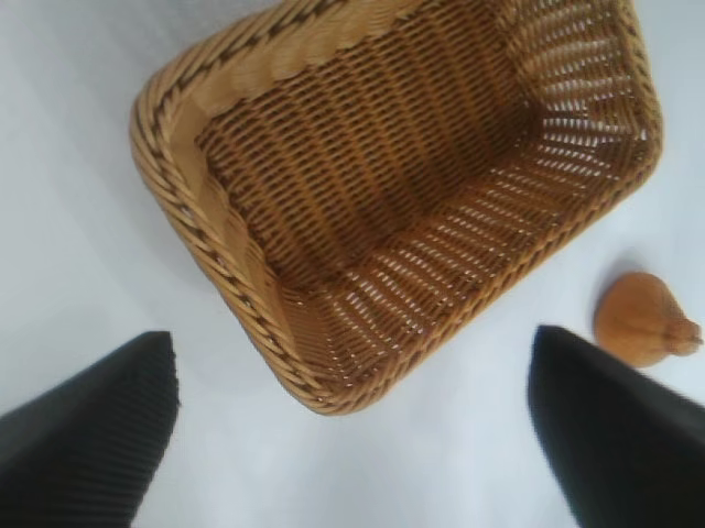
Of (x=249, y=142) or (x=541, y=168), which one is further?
(x=541, y=168)

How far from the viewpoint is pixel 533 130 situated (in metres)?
0.410

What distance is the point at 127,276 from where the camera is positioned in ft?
1.065

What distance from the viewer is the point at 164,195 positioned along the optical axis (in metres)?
0.237

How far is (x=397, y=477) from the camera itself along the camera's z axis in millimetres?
442

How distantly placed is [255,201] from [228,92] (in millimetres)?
62

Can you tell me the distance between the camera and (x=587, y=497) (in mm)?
100

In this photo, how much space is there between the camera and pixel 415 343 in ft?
0.979

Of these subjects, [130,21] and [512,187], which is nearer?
[130,21]

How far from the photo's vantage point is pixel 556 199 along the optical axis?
0.360 m

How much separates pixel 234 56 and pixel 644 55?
0.808 ft

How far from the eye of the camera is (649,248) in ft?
1.731

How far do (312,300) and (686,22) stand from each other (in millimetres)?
413

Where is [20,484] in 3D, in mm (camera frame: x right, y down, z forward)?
(-41, 28, 69)

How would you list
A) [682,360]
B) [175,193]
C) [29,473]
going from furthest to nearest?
[682,360] → [175,193] → [29,473]

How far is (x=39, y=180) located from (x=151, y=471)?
237 mm

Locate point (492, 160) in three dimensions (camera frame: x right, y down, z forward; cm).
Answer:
(9.4, -6.3, 40.3)

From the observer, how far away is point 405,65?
0.355 metres

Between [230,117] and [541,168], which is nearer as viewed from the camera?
[230,117]

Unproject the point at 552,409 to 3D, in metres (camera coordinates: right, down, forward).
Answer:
(0.038, 0.032, 0.112)

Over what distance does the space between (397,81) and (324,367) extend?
18.1 cm

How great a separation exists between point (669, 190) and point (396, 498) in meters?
0.365

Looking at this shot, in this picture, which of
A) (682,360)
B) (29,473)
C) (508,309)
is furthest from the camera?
(682,360)
